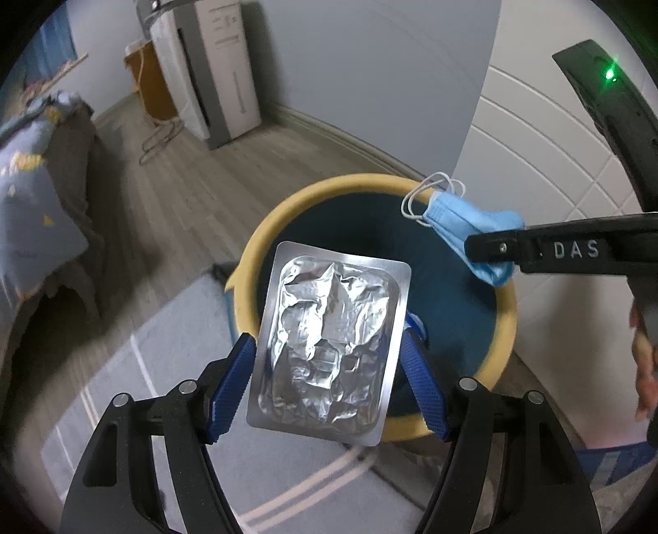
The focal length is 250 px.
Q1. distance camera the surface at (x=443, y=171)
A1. ~49.3 cm.

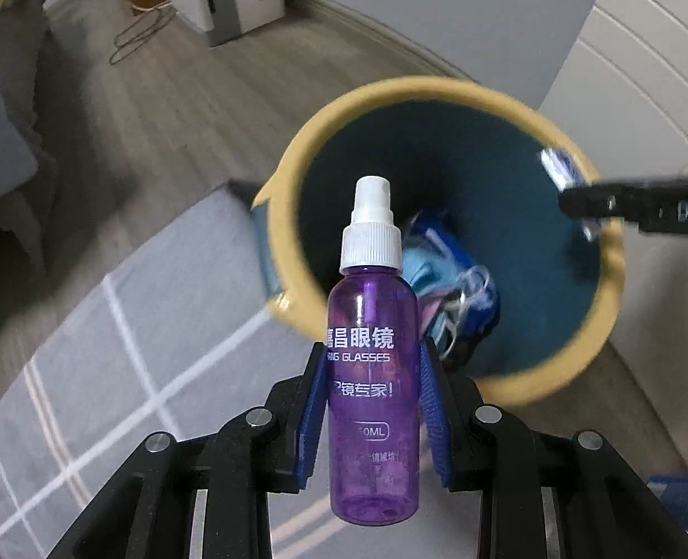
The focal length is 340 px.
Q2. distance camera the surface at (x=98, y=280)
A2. ~48.0 cm.

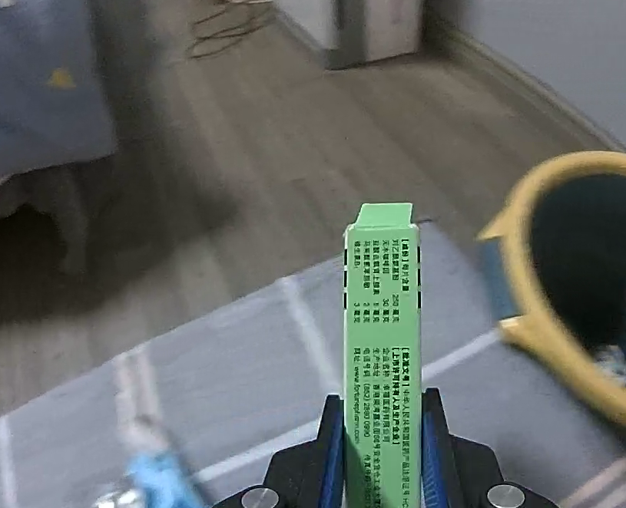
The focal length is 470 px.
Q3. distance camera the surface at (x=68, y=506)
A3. ~24.7 cm.

